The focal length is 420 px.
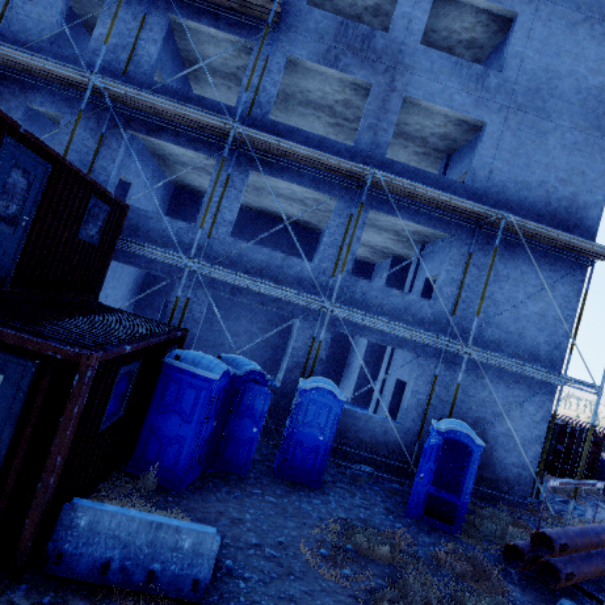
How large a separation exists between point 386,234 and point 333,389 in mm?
9329

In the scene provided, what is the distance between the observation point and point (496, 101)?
45.3ft

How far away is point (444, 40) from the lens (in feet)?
54.8

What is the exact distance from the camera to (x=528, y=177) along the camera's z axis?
13.9 meters

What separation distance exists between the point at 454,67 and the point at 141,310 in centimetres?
1675

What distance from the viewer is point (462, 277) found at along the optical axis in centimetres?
1338

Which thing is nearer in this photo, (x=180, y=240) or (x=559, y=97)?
(x=180, y=240)

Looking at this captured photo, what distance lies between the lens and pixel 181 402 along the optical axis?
809 cm

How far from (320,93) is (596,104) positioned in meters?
9.47

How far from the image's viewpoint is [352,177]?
41.7ft

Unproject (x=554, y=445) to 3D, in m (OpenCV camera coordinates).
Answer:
(12.23, 6.92, 21.03)

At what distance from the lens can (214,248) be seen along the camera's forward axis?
12929mm

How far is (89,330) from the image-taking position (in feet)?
21.4

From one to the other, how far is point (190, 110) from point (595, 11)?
14178 mm

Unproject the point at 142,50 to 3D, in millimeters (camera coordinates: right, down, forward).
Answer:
(-5056, -7951, 12794)

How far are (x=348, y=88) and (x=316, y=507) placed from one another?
13523mm

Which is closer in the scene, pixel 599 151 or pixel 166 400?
pixel 166 400

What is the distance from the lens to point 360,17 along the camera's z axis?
16778mm

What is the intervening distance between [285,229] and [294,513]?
1490cm

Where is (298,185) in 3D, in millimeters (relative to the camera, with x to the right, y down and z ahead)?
(-139, -3726, 13186)

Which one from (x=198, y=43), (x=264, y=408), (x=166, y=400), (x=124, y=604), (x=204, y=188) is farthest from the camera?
(x=204, y=188)

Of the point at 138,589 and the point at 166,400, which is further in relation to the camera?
the point at 166,400

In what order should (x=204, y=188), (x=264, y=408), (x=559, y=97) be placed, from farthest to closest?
(x=204, y=188)
(x=559, y=97)
(x=264, y=408)
